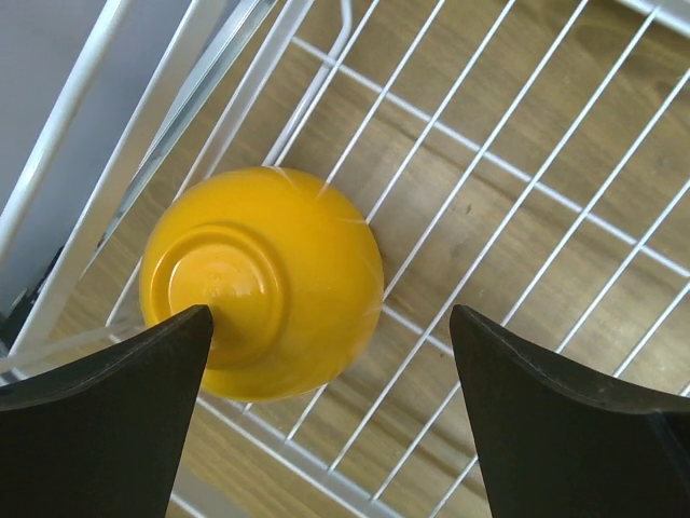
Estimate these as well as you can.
Looking at the spot at <364, 53> and the spot at <581, 478>, the one further back is the spot at <364, 53>.
The depth of the spot at <35, 472> is 6.8 cm.
In this image, the depth of the spot at <119, 494> is roughly 9.2 cm.
